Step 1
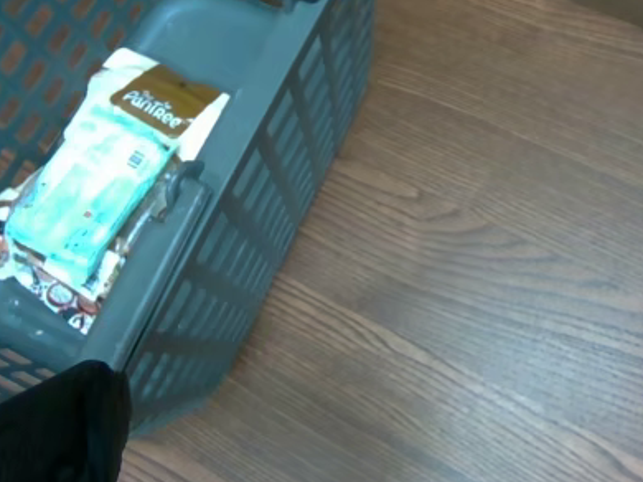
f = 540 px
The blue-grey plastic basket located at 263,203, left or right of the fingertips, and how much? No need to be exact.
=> 7 cm left.
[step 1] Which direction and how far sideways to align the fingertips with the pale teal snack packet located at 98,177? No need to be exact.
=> 22 cm left.
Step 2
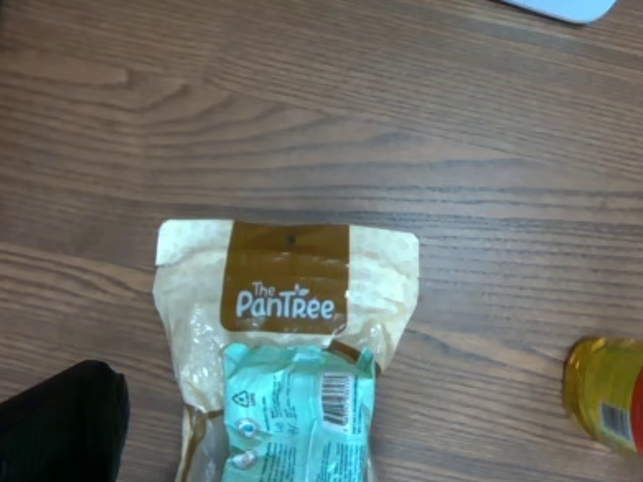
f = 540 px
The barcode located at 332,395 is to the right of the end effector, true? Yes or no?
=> No.
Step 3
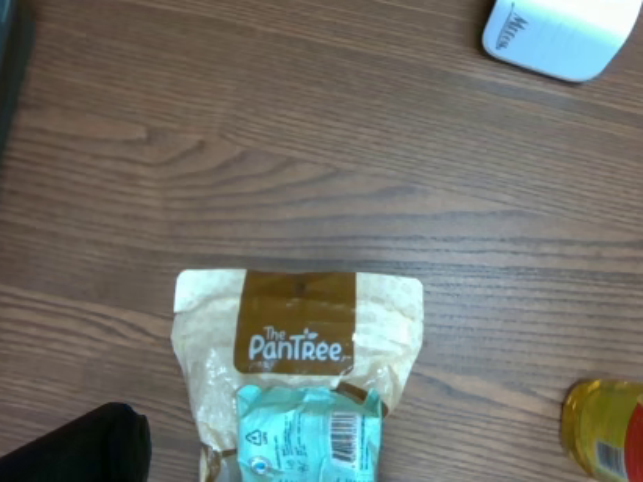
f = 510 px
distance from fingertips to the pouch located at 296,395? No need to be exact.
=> 20 cm.
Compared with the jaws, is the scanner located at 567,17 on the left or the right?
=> Right.
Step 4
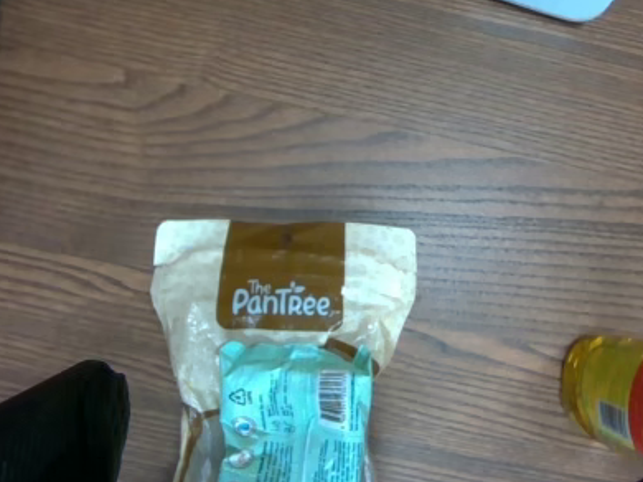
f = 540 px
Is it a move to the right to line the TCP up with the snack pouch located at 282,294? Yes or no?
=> No.
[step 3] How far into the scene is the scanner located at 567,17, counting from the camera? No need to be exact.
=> 32 cm.
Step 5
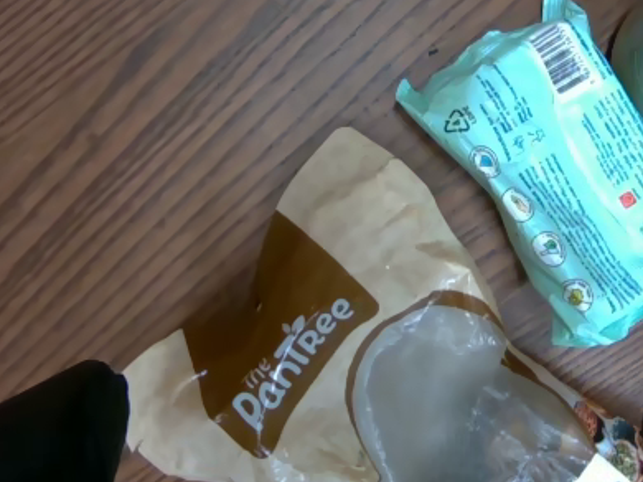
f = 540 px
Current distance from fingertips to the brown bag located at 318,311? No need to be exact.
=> 10 cm.
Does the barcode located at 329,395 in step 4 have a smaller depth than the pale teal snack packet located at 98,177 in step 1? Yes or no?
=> Yes.
